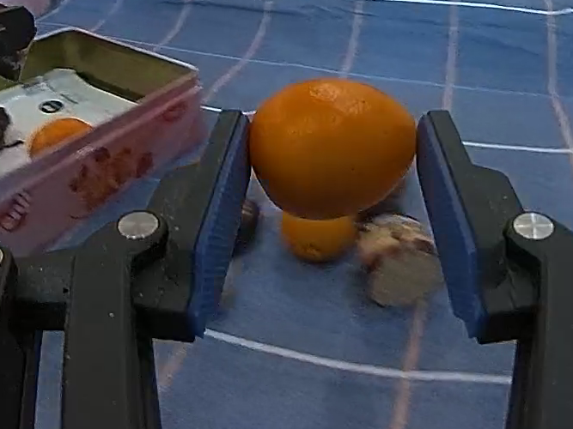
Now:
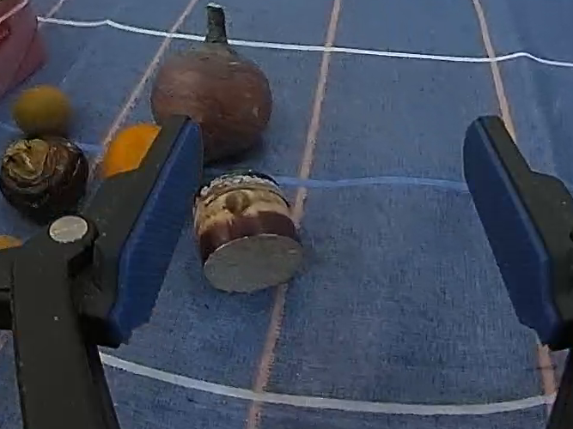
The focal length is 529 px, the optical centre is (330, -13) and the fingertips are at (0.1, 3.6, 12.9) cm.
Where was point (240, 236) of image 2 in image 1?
[400, 257]
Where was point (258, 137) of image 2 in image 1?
[398, 198]
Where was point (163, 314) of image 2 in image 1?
[330, 320]
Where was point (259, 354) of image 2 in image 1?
[407, 347]
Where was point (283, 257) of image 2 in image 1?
[429, 276]
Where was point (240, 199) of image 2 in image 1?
[402, 230]
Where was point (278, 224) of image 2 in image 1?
[428, 249]
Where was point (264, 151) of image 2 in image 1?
[400, 211]
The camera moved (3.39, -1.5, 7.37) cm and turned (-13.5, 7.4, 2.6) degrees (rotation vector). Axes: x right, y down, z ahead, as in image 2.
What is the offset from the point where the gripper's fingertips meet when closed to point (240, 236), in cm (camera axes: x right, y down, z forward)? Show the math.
Same point in image 1: (400, 257)
Lens distortion: too large to triangulate
Depth ≈ 14.5 cm
Right of the camera ≈ -2.7 cm
Down from the camera ≈ 7.5 cm
From the fingertips = (right, down, depth) - fingertips = (-2.7, 7.5, 14.5) - (0.1, 3.6, 12.9) = (-2.8, 3.9, 1.6) cm
If I closed now, would that point be between the fingertips? no
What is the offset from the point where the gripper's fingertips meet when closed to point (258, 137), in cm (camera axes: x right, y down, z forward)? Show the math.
Same point in image 1: (398, 198)
Lens distortion: too large to triangulate
Depth ≈ 20.9 cm
Right of the camera ≈ -3.0 cm
Down from the camera ≈ 6.1 cm
From the fingertips = (right, down, depth) - fingertips = (-3.0, 6.1, 20.9) - (0.1, 3.6, 12.9) = (-3.1, 2.5, 8.0) cm
If I closed now, would that point be between the fingertips? no
